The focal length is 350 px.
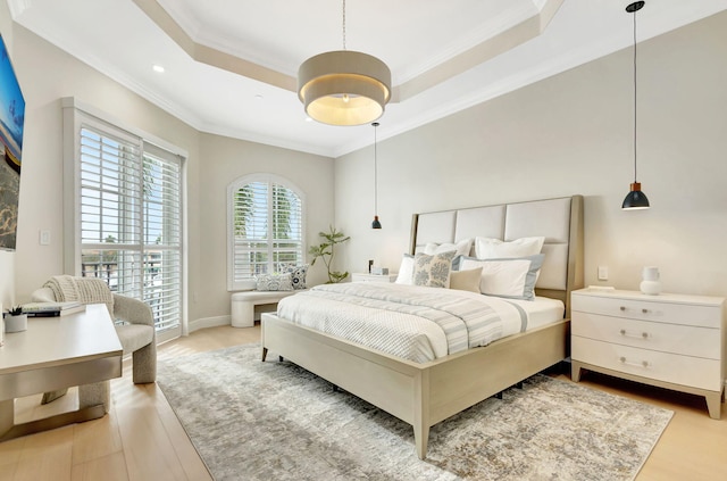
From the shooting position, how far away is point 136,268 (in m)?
3.68

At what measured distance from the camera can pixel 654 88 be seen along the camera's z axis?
9.11 ft

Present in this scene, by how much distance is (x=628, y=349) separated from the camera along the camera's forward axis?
8.28ft

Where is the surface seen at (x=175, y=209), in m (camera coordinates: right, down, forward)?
(-2.39, -0.39, 4.43)

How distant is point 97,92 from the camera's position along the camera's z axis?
318cm

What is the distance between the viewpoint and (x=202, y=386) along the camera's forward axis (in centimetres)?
278

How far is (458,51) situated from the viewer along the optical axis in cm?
343

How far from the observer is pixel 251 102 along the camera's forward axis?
13.5ft

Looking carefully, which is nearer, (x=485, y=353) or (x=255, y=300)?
(x=485, y=353)

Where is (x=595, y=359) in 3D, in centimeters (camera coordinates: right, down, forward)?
(179, 92, 270)

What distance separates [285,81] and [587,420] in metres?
3.95

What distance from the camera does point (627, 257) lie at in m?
2.91

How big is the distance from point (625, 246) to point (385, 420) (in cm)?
244

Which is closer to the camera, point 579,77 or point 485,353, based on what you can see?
point 485,353

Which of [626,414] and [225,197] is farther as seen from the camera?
[225,197]

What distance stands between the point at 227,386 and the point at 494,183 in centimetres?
327

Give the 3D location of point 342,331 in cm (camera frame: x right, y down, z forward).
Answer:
(-15, 64, 244)

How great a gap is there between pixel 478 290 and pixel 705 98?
218 cm

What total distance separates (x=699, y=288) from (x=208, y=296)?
5206 millimetres

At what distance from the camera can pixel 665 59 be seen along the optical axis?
272cm

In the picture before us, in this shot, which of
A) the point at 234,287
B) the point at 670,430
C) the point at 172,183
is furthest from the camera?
the point at 234,287

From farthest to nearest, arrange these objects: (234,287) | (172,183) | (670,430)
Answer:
(234,287) > (172,183) > (670,430)

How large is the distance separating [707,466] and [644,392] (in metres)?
0.98
